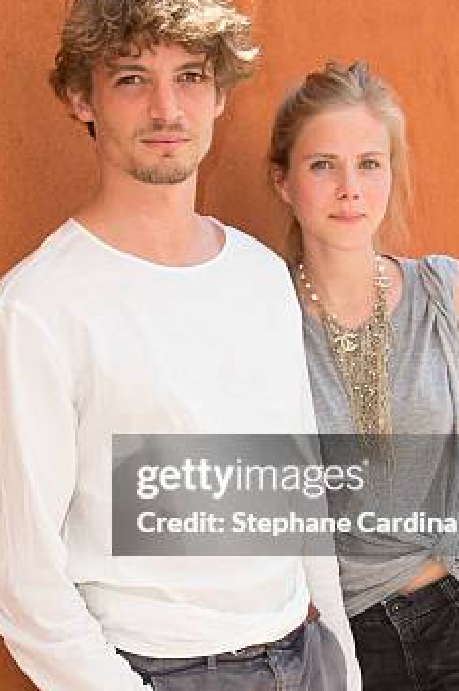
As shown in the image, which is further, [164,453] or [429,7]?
[429,7]

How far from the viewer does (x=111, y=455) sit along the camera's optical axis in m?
2.16

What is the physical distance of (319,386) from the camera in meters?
2.50

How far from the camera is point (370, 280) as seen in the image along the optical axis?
2579 mm

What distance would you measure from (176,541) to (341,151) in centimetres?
74

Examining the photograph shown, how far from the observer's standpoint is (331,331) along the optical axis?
251cm

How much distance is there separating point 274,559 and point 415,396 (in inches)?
16.3

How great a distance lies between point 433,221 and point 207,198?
552 mm

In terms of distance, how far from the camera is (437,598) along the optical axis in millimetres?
2479

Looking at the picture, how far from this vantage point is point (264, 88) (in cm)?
280

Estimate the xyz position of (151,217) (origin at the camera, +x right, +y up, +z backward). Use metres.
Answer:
(-0.12, 0.20, -2.30)

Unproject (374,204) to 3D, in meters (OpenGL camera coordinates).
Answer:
(0.25, 0.24, -2.52)

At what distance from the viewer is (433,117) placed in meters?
3.03

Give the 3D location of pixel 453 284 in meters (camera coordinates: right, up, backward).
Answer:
(0.40, 0.11, -2.62)

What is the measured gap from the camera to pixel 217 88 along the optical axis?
2370mm

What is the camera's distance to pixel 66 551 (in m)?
2.14

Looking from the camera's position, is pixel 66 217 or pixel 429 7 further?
pixel 429 7

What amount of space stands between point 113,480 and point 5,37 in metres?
0.80

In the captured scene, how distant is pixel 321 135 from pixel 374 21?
21.4 inches

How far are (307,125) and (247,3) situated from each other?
37 centimetres
